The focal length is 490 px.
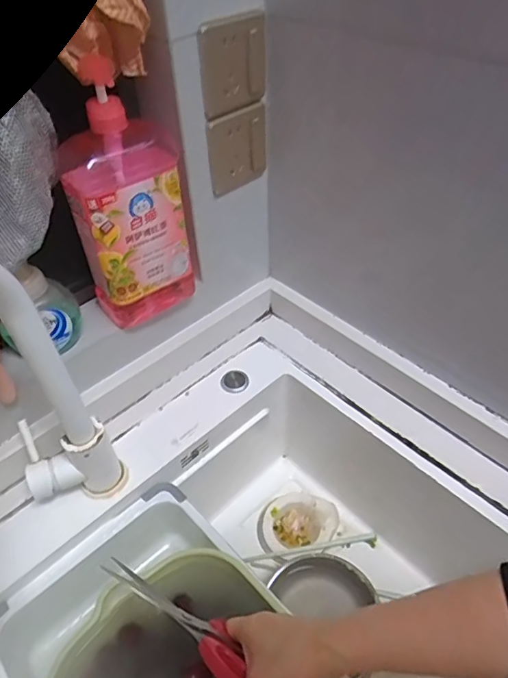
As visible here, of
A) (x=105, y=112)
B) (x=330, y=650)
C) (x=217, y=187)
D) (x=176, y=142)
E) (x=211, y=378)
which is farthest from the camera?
(x=211, y=378)

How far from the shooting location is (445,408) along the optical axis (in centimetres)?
60.1

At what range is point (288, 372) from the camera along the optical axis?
69.9cm

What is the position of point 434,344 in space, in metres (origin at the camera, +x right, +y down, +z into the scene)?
(0.266, 0.009, 0.728)

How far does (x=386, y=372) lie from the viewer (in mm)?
653

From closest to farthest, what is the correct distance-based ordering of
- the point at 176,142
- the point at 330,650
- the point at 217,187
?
the point at 330,650, the point at 176,142, the point at 217,187

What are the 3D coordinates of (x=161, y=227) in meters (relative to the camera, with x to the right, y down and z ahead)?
(-0.102, -0.123, 0.542)

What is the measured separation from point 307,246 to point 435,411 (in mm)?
306

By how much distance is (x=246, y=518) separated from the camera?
77.1cm

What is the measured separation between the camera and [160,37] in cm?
46.7

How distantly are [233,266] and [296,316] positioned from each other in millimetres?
139

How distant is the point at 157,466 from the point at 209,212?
37.5 centimetres

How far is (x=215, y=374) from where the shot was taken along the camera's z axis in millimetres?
698

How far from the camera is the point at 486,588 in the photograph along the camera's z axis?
329 mm

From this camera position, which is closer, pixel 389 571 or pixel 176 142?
pixel 176 142

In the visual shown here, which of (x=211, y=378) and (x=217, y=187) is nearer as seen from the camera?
(x=217, y=187)

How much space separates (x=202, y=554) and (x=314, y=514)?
26.8 centimetres

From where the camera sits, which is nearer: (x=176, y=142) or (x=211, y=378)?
(x=176, y=142)

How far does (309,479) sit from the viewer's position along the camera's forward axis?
0.805 m

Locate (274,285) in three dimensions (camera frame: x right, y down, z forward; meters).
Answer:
(0.032, -0.081, 0.753)

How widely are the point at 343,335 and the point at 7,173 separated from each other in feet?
1.448

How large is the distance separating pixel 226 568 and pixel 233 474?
284mm

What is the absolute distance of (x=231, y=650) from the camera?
16.42 inches
